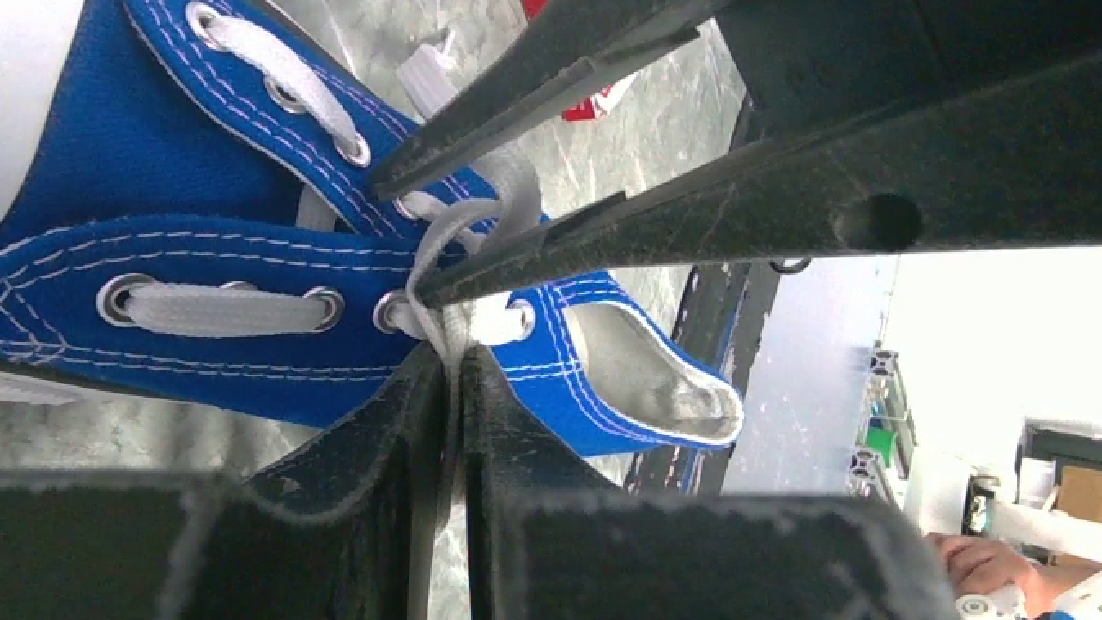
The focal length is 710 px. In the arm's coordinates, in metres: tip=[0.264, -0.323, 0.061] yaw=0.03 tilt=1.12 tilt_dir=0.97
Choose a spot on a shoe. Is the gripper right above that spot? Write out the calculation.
Shoe: pixel (92, 226)
Where the gripper would land: (433, 352)
Gap right in the image ≈ -0.067 m
Gap up in the image ≈ 0.026 m
Image right, in the arm's axes = (cos(yaw), sin(yaw)) = (cos(0.03), sin(0.03)) = (1.000, 0.030)
Image up, in the arm's axes = (-sin(yaw), cos(yaw)) = (-0.030, 1.000)
Move = gap right · image right + gap up · image up = -0.067 · (1.000, 0.030) + 0.026 · (-0.030, 1.000) = (-0.068, 0.024) m
Goal = tip + move = (0.264, -0.323) + (-0.068, 0.024) = (0.196, -0.299) m
Length of the move = √((-0.068)² + 0.024²) = 0.072 m
Lined up (within 0.02 m)? 0.072 ≥ 0.02, so no
